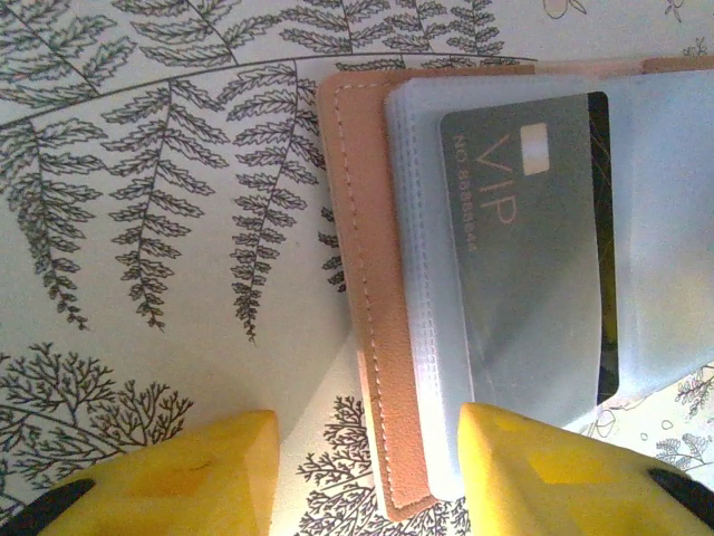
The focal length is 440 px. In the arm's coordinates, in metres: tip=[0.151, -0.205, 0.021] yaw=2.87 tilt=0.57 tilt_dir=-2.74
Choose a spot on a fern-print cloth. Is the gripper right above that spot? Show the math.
Fern-print cloth: at (172, 279)
Where the gripper would land: (358, 418)
Error right in the picture: about -0.036 m
Error up in the picture: about 0.033 m
Picture right, in the arm's axes = (cos(yaw), sin(yaw)) = (cos(2.87), sin(2.87)) = (-0.963, 0.268)
Picture up, in the arm's axes = (-sin(yaw), cos(yaw)) = (-0.268, -0.963)
Move = error right * picture right + error up * picture up = -0.036 * (-0.963, 0.268) + 0.033 * (-0.268, -0.963) = (0.026, -0.041) m
Target = tip + move = (0.151, -0.205) + (0.026, -0.041) = (0.177, -0.246) m
Distance to move = sqrt(0.026^2 + (-0.041)^2) = 0.049 m
Lined up (within 0.02 m)? 0.049 >= 0.02, so no
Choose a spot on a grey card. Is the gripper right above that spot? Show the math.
Grey card: at (517, 159)
Where the gripper would land: (358, 418)
Error right in the picture: about 0.036 m
Error up in the picture: about 0.058 m
Picture right, in the arm's axes = (cos(yaw), sin(yaw)) = (cos(2.87), sin(2.87)) = (-0.963, 0.268)
Picture up, in the arm's axes = (-sin(yaw), cos(yaw)) = (-0.268, -0.963)
Move = error right * picture right + error up * picture up = 0.036 * (-0.963, 0.268) + 0.058 * (-0.268, -0.963) = (-0.050, -0.046) m
Target = tip + move = (0.151, -0.205) + (-0.050, -0.046) = (0.101, -0.251) m
Distance to move = sqrt((-0.050)^2 + (-0.046)^2) = 0.068 m
Lined up (within 0.02 m)? 0.068 >= 0.02, so no
